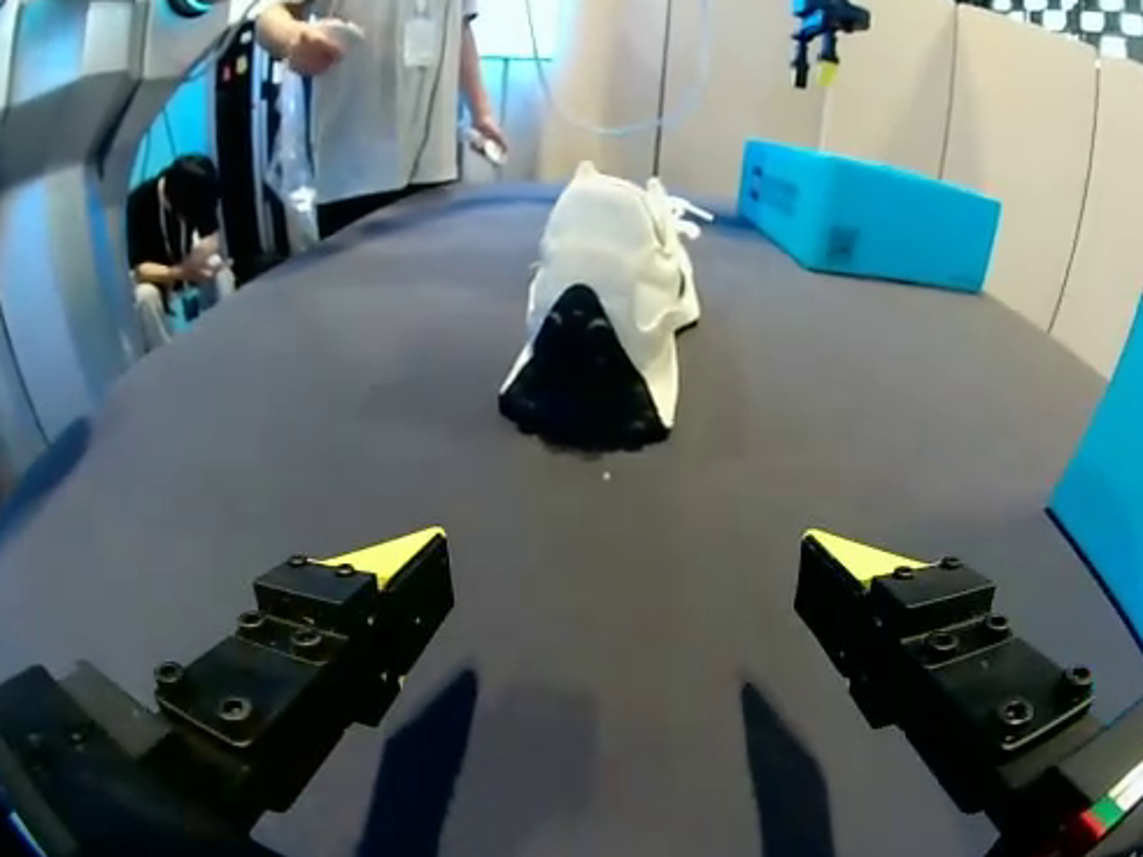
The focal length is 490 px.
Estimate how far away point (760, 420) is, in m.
0.27
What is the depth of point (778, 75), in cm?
168.5
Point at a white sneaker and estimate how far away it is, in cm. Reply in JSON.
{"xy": [606, 320], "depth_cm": 20.9}
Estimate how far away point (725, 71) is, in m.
1.73
